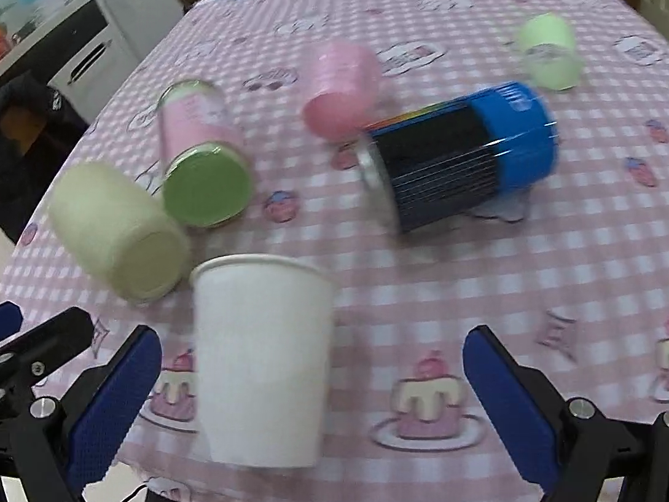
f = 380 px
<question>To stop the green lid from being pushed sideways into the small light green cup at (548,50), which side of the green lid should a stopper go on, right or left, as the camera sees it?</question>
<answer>right</answer>
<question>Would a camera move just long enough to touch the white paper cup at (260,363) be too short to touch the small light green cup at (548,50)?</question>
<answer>yes</answer>
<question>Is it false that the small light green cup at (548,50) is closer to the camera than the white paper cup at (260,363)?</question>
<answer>yes</answer>
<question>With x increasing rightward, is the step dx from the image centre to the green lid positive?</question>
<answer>no</answer>
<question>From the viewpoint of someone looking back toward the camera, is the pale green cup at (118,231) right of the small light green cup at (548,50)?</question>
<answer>yes</answer>
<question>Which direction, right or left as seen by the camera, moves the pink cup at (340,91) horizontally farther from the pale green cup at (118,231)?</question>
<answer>right</answer>
